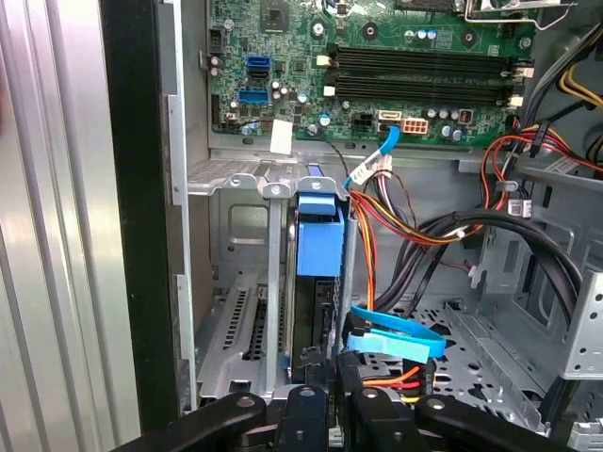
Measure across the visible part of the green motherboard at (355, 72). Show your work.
Actual size ≈ 23.7 cm
Edge pixels: (210, 72), (529, 72)
Size in pixels = 529 − 210 = 319 px
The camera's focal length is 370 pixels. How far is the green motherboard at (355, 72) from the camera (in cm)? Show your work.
Depth = focal length × actual size / size in pixels = 370 × 23.7 / 319 = 27.5 cm
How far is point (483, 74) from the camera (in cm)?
28.7
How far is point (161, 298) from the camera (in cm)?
16.6
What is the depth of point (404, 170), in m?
0.323
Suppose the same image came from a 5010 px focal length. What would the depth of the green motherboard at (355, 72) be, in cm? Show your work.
Depth = focal length × actual size / size in pixels = 5010 × 23.7 / 319 = 372.2 cm
